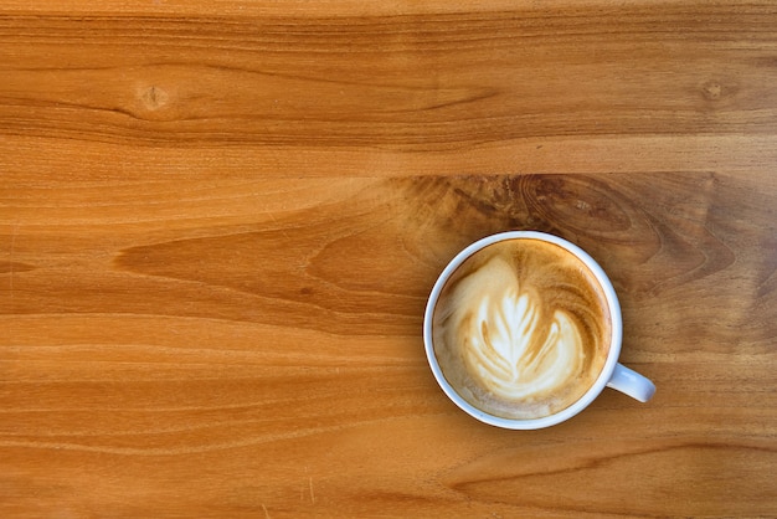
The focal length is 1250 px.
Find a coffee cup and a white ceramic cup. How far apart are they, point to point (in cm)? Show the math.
Coffee cup: at (525, 330), depth ≈ 60.4 cm
White ceramic cup: at (605, 378), depth ≈ 58.9 cm
Gap across the image ≈ 4.2 cm
Depth gap = 60.4 − 58.9 = 1.5 cm
Distance = √(gap across the image² + depth gap²) = √(4.2² + 1.5²) = 4.5 cm
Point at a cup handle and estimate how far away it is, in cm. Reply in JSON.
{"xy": [632, 384], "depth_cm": 58.7}
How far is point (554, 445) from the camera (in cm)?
62.3
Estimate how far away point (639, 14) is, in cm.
62.1
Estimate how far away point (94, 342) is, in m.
0.64
